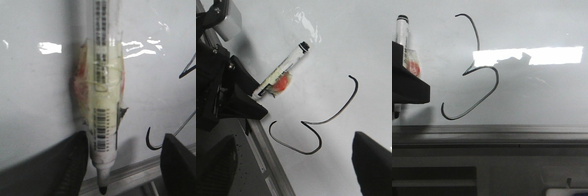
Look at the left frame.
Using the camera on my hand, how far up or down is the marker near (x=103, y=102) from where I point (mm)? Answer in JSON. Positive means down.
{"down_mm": -32}

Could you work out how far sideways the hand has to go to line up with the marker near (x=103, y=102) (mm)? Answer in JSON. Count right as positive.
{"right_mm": -10}

